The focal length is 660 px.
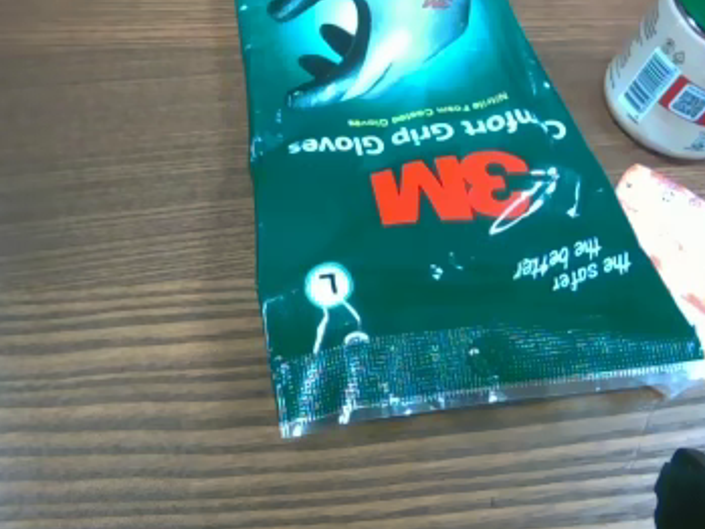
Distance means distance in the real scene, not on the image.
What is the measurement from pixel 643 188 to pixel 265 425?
16.8cm

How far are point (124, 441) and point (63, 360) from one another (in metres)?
0.036

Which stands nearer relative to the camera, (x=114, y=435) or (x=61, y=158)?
(x=114, y=435)

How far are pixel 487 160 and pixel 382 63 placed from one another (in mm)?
67

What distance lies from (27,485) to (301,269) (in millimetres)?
110

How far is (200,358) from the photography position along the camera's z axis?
0.227m

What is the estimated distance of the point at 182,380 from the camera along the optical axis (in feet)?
0.728

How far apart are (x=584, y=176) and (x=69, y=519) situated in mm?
211

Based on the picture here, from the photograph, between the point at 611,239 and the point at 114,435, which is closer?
the point at 114,435

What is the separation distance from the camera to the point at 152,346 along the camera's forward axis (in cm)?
22.6

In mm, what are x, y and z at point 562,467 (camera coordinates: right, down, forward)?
(72, 70, 229)

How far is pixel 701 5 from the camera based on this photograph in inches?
9.95

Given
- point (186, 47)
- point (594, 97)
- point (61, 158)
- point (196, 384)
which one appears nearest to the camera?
point (196, 384)

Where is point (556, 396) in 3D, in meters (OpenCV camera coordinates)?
(0.073, 0.048, 0.240)

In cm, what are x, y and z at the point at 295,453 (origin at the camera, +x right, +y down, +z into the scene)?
(-1.9, 6.2, 21.7)

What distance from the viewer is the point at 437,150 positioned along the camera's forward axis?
0.250 m

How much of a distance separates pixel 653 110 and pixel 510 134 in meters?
0.080

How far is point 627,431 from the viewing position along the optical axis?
239mm

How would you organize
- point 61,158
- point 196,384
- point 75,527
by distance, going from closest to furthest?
point 75,527 < point 196,384 < point 61,158

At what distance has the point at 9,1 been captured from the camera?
11.38 inches

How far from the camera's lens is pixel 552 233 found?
234 millimetres

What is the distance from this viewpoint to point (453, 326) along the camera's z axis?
0.712ft

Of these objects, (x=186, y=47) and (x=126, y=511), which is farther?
(x=186, y=47)
